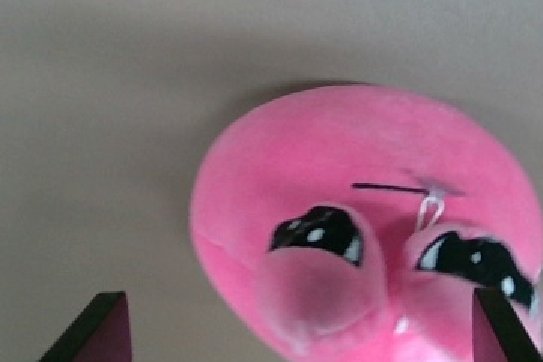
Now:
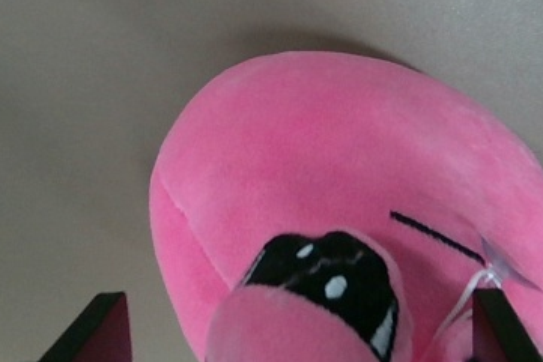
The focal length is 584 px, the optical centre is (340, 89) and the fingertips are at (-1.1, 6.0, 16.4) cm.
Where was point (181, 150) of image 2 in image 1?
[203, 205]
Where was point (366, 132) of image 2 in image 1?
[318, 140]
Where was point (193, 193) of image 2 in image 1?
[220, 228]
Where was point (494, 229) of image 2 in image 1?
[429, 169]
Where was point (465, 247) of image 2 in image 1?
[411, 187]
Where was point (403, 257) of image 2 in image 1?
[368, 209]
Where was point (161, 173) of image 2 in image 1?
[196, 226]
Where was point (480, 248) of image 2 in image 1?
[421, 184]
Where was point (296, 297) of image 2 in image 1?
[292, 248]
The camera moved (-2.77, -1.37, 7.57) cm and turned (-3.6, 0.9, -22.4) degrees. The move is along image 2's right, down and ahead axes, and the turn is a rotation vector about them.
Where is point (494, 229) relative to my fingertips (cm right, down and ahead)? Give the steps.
Match in image 1: (429, 169)
Lens distortion: small
With the camera's turn undone = (429, 169) rotated by (3.6, -0.9, 22.4) degrees = (389, 158)
Disparity in x = 389 - 494 = -105 px
Pixels from centre = 389 - 340 = 49 px
Depth = (focal length * move right - pixels from centre * move ahead) / disparity = (584 * (-2.77) - 49 * 7.57) / (-105) = (-1617.68 - 370.93) / (-105) = -1988.61 / (-105) = 18.9 cm
Right of the camera = (x - centre x) * depth / focal length = (494 - 340) * 18.9 / 584 = 5.0 cm
Down from the camera = (y - centre y) * depth / focal length = (229 - 89) * 18.9 / 584 = 4.5 cm
From the fingertips = (right, down, depth) - fingertips = (5.0, 4.5, 18.9) - (-1.1, 6.0, 16.4) = (6.1, -1.5, 2.5) cm
Is that point where the fingertips would close? no
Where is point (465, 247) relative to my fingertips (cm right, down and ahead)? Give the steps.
Match in image 1: (411, 187)
Lens distortion: small
With the camera's turn undone = (411, 187) rotated by (3.6, -0.9, 22.4) degrees = (366, 168)
Disparity in x = 366 - 465 = -99 px
Pixels from centre = 366 - 340 = 26 px
Depth = (focal length * move right - pixels from centre * move ahead) / disparity = (584 * (-2.77) - 26 * 7.57) / (-99) = (-1617.68 - 196.82) / (-99) = -1814.5 / (-99) = 18.3 cm
Right of the camera = (x - centre x) * depth / focal length = (465 - 340) * 18.3 / 584 = 3.9 cm
Down from the camera = (y - centre y) * depth / focal length = (247 - 89) * 18.3 / 584 = 5.0 cm
From the fingertips = (right, down, depth) - fingertips = (3.9, 5.0, 18.3) - (-1.1, 6.0, 16.4) = (5.0, -1.0, 1.9) cm
Is that point where the fingertips would close? no
